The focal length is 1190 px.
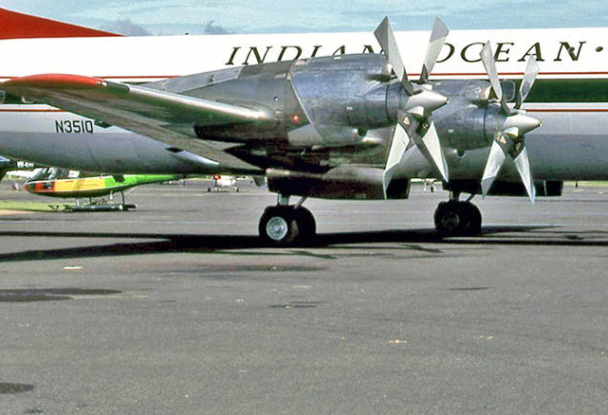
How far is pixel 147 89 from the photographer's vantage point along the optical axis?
24749 mm

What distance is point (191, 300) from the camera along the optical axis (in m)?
16.1

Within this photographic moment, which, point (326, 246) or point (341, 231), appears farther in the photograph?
point (341, 231)

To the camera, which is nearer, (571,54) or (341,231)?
(571,54)

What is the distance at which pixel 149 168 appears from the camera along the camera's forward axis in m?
30.7

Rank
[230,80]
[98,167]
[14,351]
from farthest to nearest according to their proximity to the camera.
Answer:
1. [98,167]
2. [230,80]
3. [14,351]

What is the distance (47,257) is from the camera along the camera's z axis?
80.6 ft

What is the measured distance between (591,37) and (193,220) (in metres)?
19.2

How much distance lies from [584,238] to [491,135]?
6.20 metres

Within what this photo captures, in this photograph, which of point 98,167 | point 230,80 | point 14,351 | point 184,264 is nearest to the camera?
point 14,351

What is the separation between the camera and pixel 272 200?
257 ft

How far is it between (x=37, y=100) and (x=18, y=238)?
3.98 meters

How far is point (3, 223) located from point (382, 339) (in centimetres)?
3071

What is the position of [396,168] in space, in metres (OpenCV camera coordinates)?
(1.92, -0.82, 24.73)

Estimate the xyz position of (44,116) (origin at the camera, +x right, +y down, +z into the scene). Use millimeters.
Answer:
(-6620, -2356, 30698)

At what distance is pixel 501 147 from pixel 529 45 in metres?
3.45

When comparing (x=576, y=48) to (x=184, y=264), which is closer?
(x=184, y=264)

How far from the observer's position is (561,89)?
27.3 m

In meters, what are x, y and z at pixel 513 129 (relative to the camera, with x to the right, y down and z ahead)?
(4.63, -1.72, 26.00)

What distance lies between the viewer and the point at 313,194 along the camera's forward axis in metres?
26.4

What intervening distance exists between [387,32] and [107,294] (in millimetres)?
9655

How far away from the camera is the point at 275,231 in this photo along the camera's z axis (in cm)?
2732

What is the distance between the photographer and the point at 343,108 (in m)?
24.5
